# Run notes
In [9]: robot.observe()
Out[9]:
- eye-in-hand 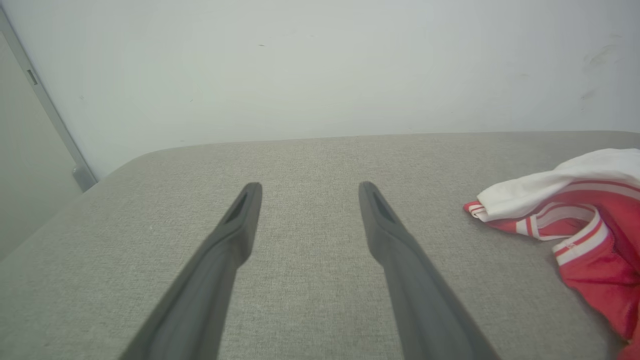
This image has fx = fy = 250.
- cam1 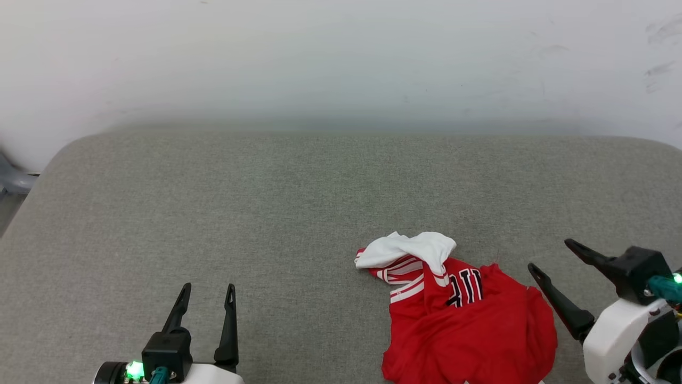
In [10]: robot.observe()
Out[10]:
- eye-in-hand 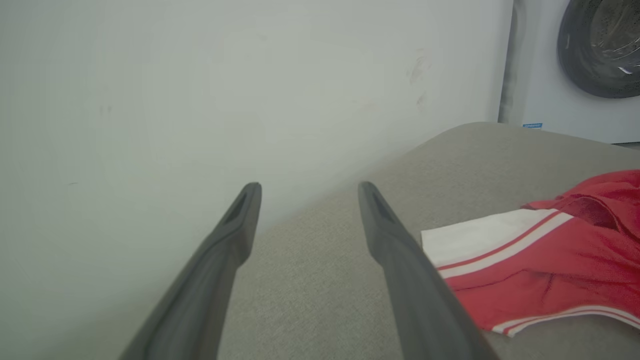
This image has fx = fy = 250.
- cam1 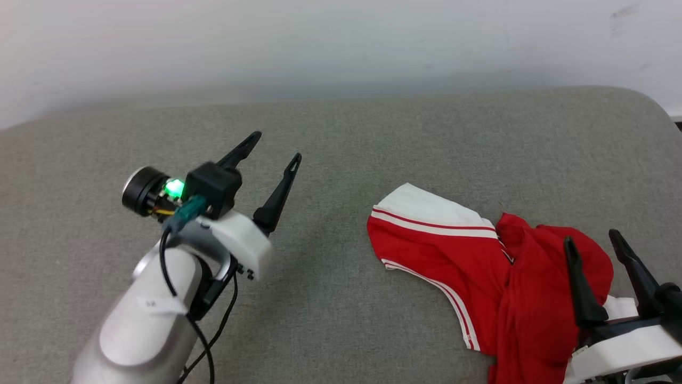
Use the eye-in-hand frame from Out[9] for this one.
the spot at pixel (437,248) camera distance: 229 mm.
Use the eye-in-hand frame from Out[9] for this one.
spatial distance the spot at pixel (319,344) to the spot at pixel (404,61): 601 mm.
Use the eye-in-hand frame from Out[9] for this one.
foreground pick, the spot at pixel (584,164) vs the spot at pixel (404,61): The spot at pixel (584,164).
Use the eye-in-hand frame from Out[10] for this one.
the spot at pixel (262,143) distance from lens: 542 mm.
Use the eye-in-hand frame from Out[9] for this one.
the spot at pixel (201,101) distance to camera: 639 mm.
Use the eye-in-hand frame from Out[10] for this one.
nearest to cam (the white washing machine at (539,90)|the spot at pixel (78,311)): The spot at pixel (78,311).
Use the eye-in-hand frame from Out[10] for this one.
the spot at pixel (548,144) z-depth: 456 mm.
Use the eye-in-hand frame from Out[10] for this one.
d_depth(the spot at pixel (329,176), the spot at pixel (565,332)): 470 mm.
